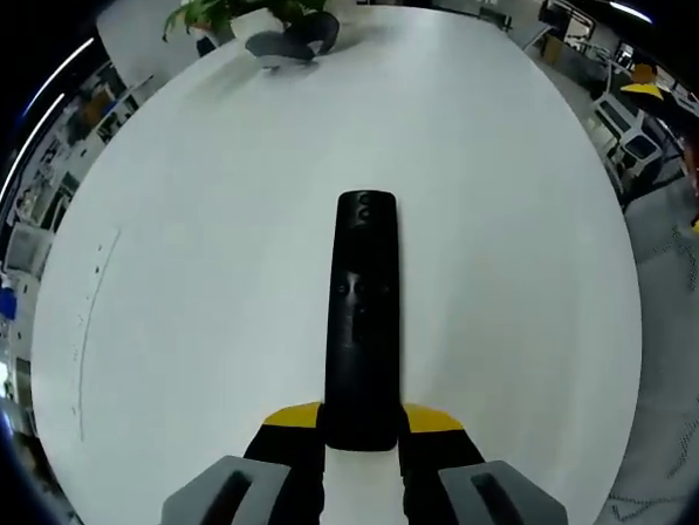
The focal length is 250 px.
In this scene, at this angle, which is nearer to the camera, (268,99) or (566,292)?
(566,292)

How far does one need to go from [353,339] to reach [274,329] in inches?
2.13

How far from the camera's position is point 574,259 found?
0.14m

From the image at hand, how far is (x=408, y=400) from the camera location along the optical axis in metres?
0.12

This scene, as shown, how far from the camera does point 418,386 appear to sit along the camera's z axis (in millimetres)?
122

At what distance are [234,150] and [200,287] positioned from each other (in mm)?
147

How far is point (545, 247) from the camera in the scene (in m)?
0.14

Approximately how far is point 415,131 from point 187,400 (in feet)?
0.95

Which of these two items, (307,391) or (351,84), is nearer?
(307,391)

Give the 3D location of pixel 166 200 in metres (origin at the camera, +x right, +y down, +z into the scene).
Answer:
(-0.197, -0.070, 0.208)

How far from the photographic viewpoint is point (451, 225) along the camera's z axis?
0.16m

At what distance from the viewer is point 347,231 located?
142 mm

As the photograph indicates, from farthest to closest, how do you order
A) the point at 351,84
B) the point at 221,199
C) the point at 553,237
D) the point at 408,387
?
the point at 351,84 → the point at 221,199 → the point at 553,237 → the point at 408,387

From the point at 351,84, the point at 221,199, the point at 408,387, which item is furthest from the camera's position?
the point at 351,84

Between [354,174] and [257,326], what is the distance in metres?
0.13

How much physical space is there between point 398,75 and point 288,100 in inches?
5.82

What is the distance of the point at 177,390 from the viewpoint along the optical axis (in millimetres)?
131

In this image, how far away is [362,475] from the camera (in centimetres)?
10.3

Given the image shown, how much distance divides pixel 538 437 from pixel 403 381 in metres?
0.11

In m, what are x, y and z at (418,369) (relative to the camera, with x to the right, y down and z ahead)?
(0.038, 0.060, 0.125)

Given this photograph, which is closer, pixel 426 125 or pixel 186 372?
pixel 186 372

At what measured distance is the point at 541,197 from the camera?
0.536 ft

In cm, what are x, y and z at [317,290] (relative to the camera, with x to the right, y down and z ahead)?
(-1.9, 1.7, 15.0)
